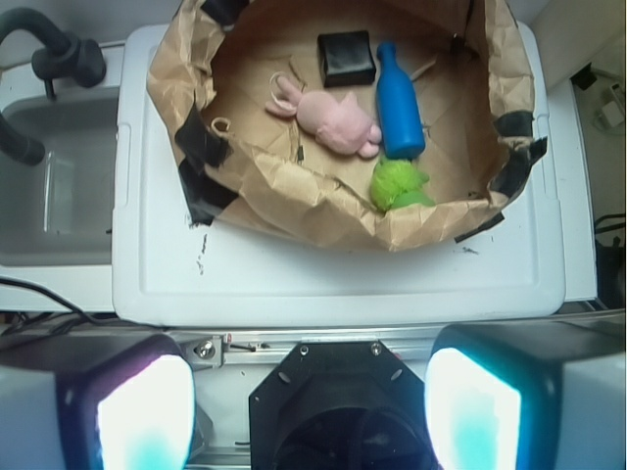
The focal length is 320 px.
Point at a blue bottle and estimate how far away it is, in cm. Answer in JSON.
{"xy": [399, 115], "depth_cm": 26.7}
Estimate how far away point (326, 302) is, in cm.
27.7
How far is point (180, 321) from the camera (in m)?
0.276
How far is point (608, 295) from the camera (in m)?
0.275
